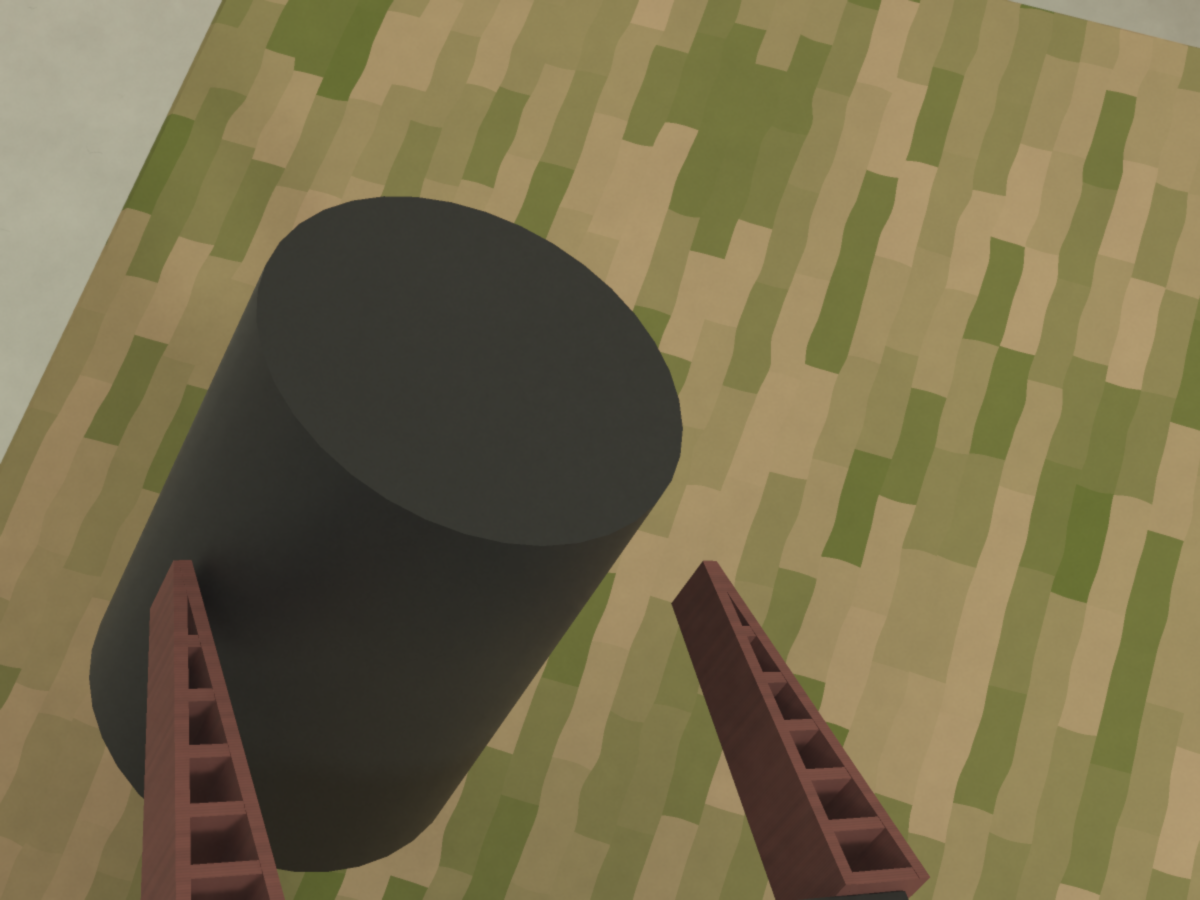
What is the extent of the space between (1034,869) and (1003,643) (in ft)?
0.176

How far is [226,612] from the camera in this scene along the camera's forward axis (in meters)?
0.388

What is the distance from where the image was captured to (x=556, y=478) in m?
0.374

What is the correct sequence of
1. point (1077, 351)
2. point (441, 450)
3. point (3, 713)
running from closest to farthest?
1. point (441, 450)
2. point (3, 713)
3. point (1077, 351)

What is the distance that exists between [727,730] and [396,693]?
0.247 feet

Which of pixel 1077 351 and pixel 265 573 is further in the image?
pixel 1077 351

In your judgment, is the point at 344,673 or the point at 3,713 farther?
the point at 3,713

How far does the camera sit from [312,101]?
596 mm

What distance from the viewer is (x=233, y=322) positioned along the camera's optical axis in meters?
0.568

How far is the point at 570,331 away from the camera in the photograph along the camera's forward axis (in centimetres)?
40.0

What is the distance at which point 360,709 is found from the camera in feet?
1.284

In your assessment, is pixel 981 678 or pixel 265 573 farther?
pixel 981 678

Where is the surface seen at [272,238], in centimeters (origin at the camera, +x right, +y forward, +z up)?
(-8.3, 57.8, 5.4)

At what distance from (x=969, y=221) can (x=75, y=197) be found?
2.942 ft

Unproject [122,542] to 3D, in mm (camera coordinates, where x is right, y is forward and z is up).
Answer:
(-114, 542, -22)

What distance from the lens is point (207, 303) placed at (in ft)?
1.871

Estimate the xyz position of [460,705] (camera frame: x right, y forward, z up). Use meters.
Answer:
(-0.024, 0.397, -0.045)

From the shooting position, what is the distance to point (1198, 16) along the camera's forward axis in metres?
1.418

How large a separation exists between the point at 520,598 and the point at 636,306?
0.671ft

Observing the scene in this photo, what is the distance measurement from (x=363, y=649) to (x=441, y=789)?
2.28 inches

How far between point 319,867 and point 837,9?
0.947 ft

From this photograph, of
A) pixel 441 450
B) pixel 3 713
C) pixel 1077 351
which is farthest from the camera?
pixel 1077 351

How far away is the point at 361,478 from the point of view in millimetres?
356
